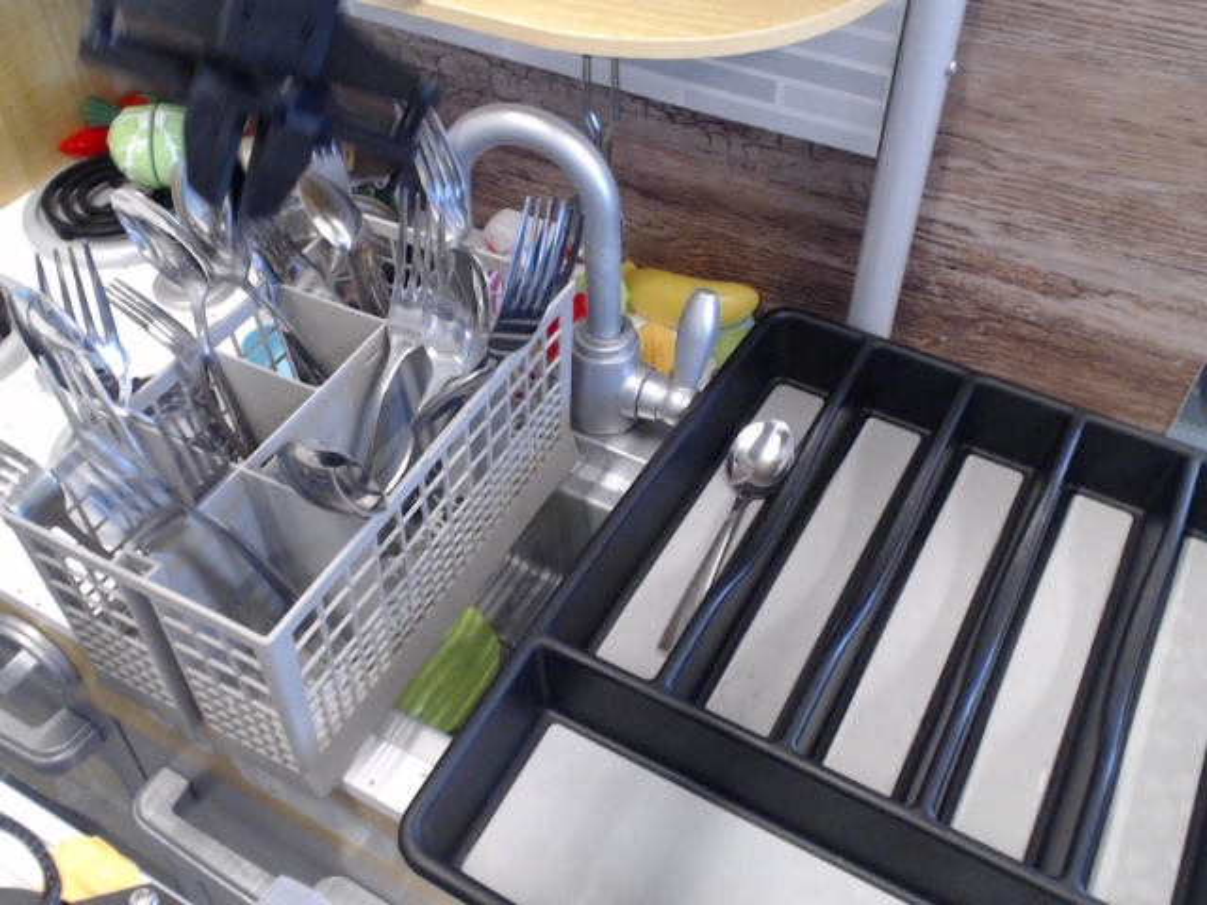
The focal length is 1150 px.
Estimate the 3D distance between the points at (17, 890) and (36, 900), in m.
0.006
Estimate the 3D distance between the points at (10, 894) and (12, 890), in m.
0.001
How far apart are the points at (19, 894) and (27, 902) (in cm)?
0.3
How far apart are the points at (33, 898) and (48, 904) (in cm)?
0.4
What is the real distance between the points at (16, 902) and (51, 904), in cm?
0.8
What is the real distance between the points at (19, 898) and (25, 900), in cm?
0.2
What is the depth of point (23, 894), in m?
0.261
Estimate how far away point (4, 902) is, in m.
0.260
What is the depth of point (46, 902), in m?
0.259
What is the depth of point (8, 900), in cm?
26.0
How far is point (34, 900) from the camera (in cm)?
26.0
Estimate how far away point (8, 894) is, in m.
0.261
